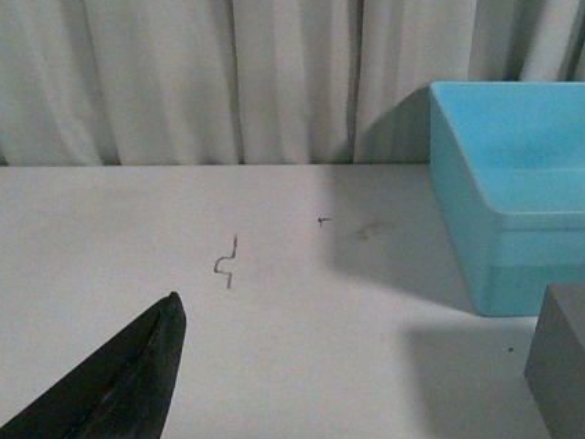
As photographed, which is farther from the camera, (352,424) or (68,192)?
(68,192)

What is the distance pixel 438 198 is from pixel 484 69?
14.2cm

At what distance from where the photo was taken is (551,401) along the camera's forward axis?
0.33 m

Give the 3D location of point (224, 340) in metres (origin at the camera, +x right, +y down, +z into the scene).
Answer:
(-0.048, 0.087, 0.411)

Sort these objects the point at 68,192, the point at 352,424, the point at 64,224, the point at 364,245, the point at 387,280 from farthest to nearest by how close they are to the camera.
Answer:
the point at 68,192 > the point at 64,224 > the point at 364,245 > the point at 387,280 > the point at 352,424

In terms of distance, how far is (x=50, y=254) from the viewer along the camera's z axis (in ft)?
1.64

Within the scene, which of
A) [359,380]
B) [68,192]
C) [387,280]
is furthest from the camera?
[68,192]

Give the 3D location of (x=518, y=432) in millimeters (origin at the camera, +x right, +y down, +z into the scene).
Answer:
(138, 131, 332)

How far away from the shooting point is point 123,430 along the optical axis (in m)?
0.08

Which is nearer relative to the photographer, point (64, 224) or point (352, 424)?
point (352, 424)

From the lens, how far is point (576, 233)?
0.35 metres

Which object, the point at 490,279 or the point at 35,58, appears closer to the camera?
the point at 490,279

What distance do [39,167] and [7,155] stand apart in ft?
0.11

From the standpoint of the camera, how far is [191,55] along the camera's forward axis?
535mm

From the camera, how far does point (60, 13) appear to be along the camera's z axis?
52.2 cm

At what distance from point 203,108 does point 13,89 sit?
0.604 feet

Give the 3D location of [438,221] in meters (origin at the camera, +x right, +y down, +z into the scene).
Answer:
(0.139, 0.002, 0.516)

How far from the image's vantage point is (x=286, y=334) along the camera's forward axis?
41.1cm

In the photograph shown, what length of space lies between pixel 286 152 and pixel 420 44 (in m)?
0.18

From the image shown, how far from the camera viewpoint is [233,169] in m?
0.61

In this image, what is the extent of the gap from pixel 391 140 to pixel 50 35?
349 mm

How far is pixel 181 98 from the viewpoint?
563 millimetres

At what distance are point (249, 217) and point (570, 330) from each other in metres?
0.32
